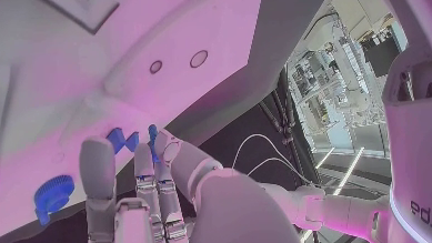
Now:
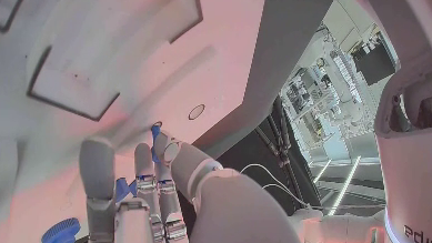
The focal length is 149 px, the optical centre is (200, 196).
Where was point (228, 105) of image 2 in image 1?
[232, 63]
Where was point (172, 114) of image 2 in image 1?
[173, 56]
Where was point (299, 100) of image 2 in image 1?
[305, 83]
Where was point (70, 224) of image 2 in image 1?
[63, 181]
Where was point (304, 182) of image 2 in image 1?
[307, 165]
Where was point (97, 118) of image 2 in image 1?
[93, 30]
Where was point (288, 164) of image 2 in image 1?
[291, 142]
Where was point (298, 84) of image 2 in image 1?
[304, 68]
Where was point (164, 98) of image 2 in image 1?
[166, 33]
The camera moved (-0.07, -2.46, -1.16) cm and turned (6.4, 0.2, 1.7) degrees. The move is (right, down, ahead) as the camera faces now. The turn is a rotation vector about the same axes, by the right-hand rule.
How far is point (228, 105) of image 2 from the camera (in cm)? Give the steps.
In image 1: (232, 63)
Lens distortion: too large to triangulate
Depth by eye ~ 21.1 cm
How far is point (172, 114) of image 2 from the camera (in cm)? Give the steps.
In image 1: (173, 56)
Lens distortion: too large to triangulate
Depth by eye ~ 13.4 cm
